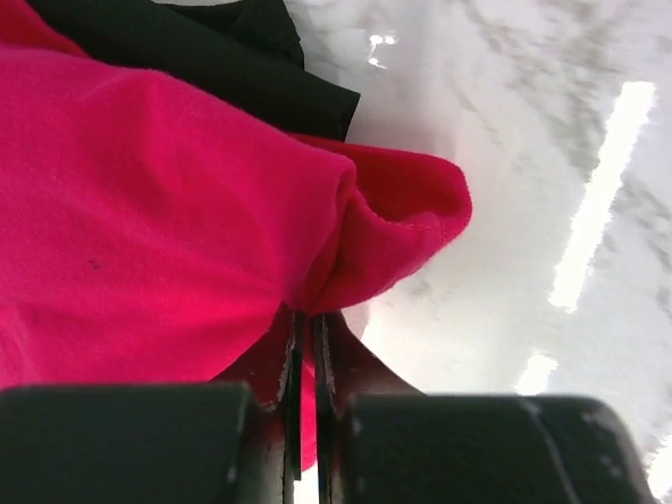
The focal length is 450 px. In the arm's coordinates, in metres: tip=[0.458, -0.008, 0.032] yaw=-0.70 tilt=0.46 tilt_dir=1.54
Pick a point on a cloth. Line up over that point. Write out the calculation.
Cloth: pixel (136, 224)
Going straight down, the gripper lands at: (325, 273)
Offset right in the picture ≈ -0.056 m
Offset up in the picture ≈ 0.026 m
Picture right, in the arm's axes = (cos(yaw), sin(yaw)) = (cos(-0.70), sin(-0.70)) = (0.765, -0.644)
Picture up, in the arm's axes = (-sin(yaw), cos(yaw)) = (0.644, 0.765)
Move = offset right · picture right + offset up · picture up = -0.056 · (0.765, -0.644) + 0.026 · (0.644, 0.765) = (-0.026, 0.056) m
New position = tip + move = (0.458, -0.008) + (-0.026, 0.056) = (0.432, 0.048) m
Length of the move = √((-0.026)² + 0.056²) = 0.062 m
Lined up already (within 0.02 m)? 0.062 ≥ 0.02, so no
